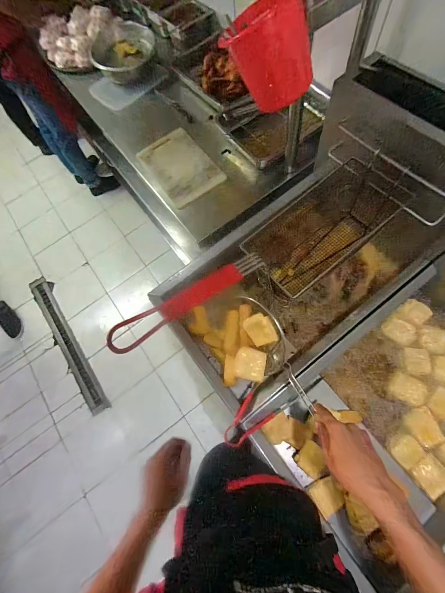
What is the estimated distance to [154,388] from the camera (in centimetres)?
153.8

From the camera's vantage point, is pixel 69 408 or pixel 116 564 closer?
pixel 116 564

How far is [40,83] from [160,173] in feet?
4.27

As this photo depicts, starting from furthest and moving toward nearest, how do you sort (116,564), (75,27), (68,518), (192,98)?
1. (68,518)
2. (75,27)
3. (192,98)
4. (116,564)

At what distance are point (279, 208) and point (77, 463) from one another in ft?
5.30

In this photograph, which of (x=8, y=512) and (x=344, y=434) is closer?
(x=344, y=434)

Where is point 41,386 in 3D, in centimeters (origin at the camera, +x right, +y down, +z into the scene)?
(-104.7, 52.3, 156.8)

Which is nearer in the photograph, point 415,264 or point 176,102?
point 415,264

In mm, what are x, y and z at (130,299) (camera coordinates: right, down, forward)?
(-612, 19, 1793)

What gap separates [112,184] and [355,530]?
2329 millimetres

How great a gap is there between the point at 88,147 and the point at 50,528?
2.23 meters

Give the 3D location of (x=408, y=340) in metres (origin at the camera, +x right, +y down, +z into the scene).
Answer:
(0.485, 0.114, 0.705)

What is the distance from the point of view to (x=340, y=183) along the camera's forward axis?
0.66m

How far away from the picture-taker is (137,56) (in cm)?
109.6

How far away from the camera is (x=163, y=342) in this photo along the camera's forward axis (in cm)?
155.7

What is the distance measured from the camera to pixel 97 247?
1.84 metres

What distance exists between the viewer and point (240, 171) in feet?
2.86

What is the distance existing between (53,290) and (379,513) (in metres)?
1.98

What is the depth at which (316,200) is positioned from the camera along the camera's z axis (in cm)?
71.0

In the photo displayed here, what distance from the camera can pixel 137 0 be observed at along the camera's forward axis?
122.9 centimetres

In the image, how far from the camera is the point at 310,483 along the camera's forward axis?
59.0 cm

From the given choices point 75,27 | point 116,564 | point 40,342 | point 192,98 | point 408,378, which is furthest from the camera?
point 40,342

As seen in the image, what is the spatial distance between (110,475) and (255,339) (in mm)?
1347
